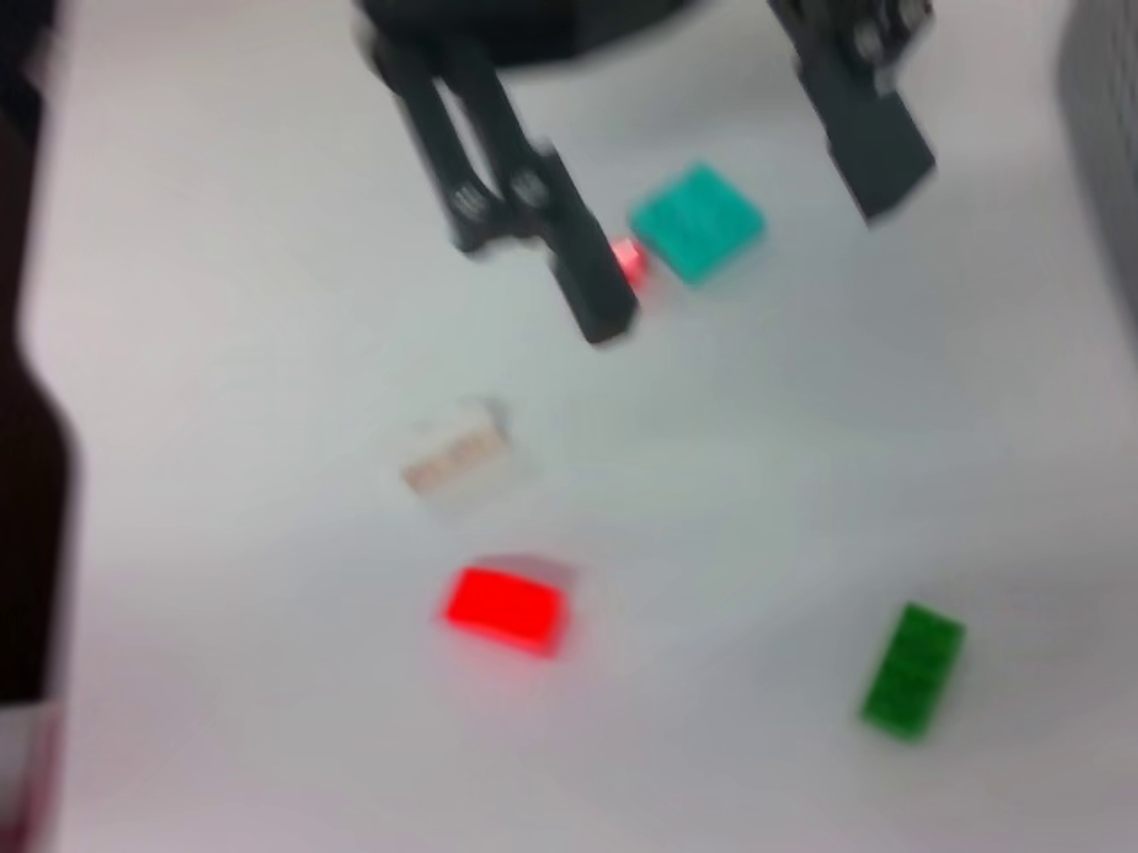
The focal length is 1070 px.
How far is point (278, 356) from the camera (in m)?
0.343
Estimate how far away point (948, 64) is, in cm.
36.1
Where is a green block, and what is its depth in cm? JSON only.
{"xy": [911, 669], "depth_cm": 27.2}
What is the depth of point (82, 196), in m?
0.381
